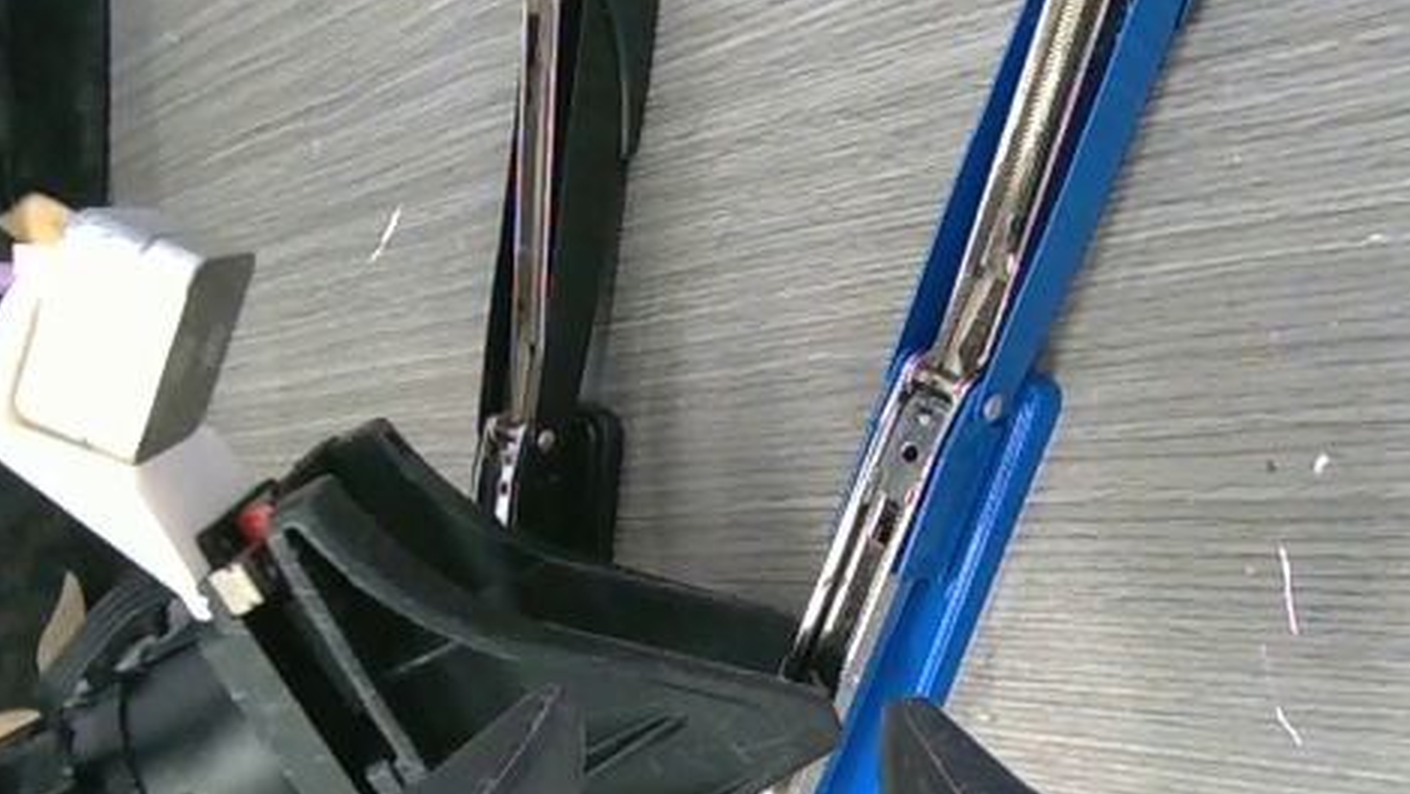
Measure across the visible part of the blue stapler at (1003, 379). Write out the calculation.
Real size: about 3.7 cm
Endpoints: (899, 341), (1060, 400)
Size in the image = sqrt((1060 - 899)^2 + (400 - 341)^2) = 171 px
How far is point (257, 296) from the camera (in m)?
0.46
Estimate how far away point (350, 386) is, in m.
0.42
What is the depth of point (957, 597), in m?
0.26
